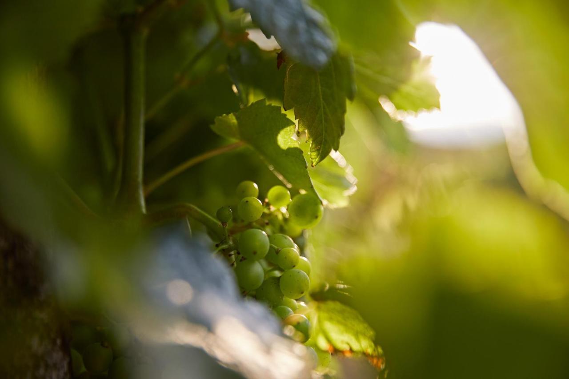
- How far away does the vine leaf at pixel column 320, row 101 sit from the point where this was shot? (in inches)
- Approximately 11.3 inches
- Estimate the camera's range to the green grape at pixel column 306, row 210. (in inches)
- Approximately 11.8 inches
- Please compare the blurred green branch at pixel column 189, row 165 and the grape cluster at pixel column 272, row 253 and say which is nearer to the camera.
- The grape cluster
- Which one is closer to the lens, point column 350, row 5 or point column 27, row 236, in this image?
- Point column 27, row 236
